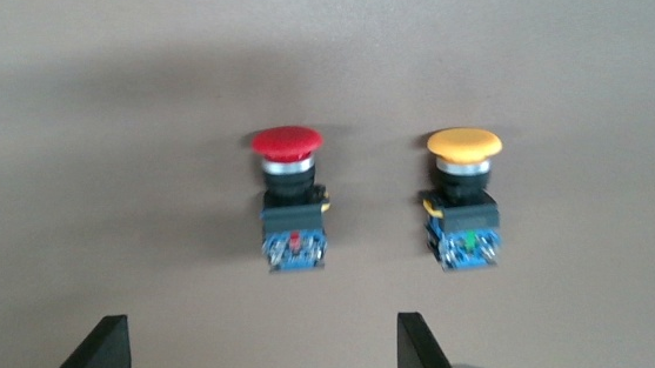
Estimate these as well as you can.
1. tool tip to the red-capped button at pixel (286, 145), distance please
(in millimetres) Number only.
98
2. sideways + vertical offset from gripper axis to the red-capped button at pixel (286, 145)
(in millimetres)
8 to the right, 56 up
